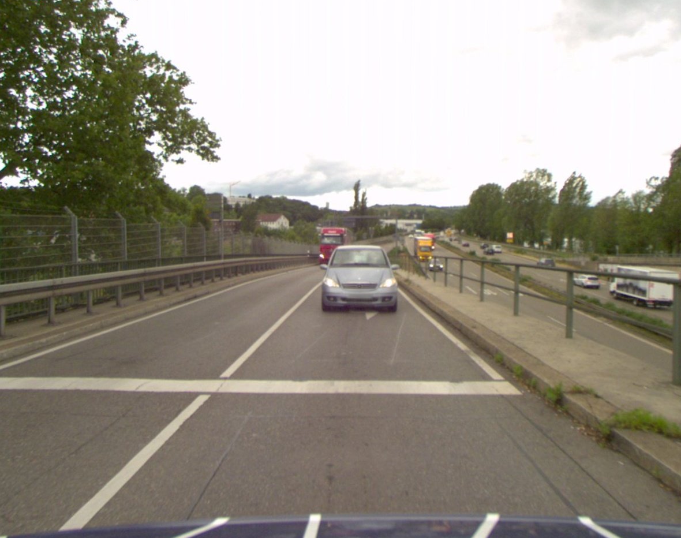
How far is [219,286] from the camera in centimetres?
1860

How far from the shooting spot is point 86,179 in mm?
13218

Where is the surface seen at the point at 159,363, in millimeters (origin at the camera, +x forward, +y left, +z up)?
(7413, 2615, -1346)

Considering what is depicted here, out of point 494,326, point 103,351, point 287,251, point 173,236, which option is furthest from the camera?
point 287,251

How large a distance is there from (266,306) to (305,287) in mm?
6214

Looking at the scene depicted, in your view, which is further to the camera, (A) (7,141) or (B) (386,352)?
(A) (7,141)

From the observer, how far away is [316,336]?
9521 mm

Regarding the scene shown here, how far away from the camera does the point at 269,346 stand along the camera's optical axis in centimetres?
874

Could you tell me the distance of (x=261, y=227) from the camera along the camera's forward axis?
45.8 meters

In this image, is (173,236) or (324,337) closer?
(324,337)

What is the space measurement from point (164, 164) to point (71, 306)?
976 centimetres

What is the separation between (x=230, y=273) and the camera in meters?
22.3

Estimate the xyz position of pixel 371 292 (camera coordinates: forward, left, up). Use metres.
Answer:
(12.38, -0.66, -0.54)

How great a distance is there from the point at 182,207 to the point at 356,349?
62.9ft

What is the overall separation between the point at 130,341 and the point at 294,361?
3.38 m

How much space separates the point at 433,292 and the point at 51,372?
36.4 feet

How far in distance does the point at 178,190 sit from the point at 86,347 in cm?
1823

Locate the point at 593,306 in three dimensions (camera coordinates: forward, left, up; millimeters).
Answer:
(44976, -20801, -3126)

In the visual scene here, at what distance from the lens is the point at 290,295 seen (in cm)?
1736

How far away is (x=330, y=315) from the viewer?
1221 cm

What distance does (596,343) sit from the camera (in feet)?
109

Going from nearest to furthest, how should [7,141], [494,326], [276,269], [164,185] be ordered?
1. [494,326]
2. [7,141]
3. [164,185]
4. [276,269]

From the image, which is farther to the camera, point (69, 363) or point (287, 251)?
point (287, 251)
